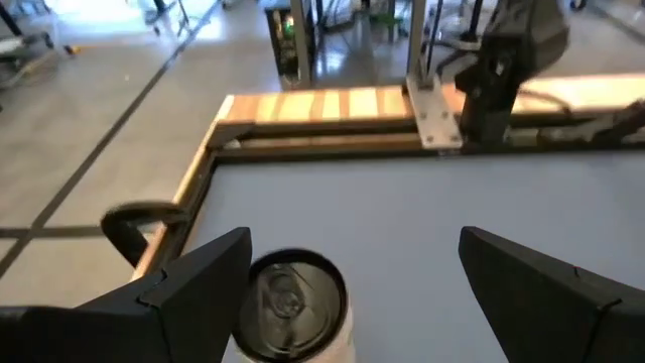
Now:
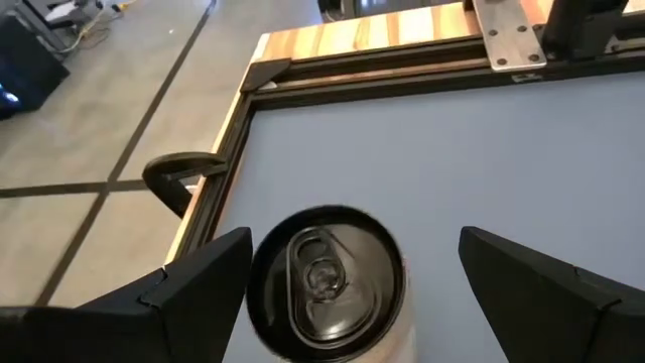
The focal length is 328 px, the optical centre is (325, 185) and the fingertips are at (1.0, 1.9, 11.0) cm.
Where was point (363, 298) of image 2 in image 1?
[316, 318]
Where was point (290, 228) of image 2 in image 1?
[263, 263]
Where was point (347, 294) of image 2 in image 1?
[305, 314]
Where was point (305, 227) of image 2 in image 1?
[274, 263]
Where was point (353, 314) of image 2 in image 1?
[308, 329]
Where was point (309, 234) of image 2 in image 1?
[277, 269]
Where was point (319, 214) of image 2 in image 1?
[285, 255]
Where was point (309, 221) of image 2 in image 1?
[277, 260]
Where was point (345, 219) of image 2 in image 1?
[304, 259]
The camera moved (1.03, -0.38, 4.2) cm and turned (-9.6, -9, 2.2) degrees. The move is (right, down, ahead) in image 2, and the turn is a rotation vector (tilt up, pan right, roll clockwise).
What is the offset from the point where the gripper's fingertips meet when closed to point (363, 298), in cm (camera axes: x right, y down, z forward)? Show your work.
Same point in image 1: (316, 318)
Lens distortion: small
With the camera's turn undone = (316, 318) rotated by (9.6, 9, -2.2) degrees = (371, 258)
Disparity in y = 258 - 298 = -40 px
Pixels from centre = 258 - 185 = 73 px
Depth = (focal length × move down - pixels from centre × move ahead) / disparity = (328 × (-0.38) - 73 × 4.2) / (-40) = (-124.64 - 306.6) / (-40) = -431.24 / (-40) = 10.8 cm
Right of the camera = (x - centre x) × depth / focal length = (363 - 325) × 10.8 / 328 = 1.3 cm
Down from the camera = (y - centre y) × depth / focal length = (298 - 185) × 10.8 / 328 = 3.7 cm
Offset = (right, down, depth) - fingertips = (1.3, 3.7, 10.8) - (1.0, 1.9, 11.0) = (0.3, 1.8, -0.2) cm
Between the fingers? maybe
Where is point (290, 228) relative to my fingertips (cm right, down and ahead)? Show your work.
Same point in image 1: (263, 263)
Lens distortion: small
With the camera's turn undone = (263, 263) rotated by (9.6, 9, -2.2) degrees = (318, 207)
Disparity in x = 318 - 290 = 28 px
Pixels from centre = 318 - 325 = -7 px
Depth = (focal length × move right - pixels from centre × move ahead) / disparity = (328 × 1.03 - (-7) × 4.2) / 28 = (337.84 - (-29.4)) / 28 = 367.24 / 28 = 13.1 cm
Right of the camera = (x - centre x) × depth / focal length = (290 - 325) × 13.1 / 328 = -1.4 cm
Down from the camera = (y - centre y) × depth / focal length = (228 - 185) × 13.1 / 328 = 1.7 cm
Offset = (right, down, depth) - fingertips = (-1.4, 1.7, 13.1) - (1.0, 1.9, 11.0) = (-2.4, -0.2, 2.1) cm
Between the fingers? no
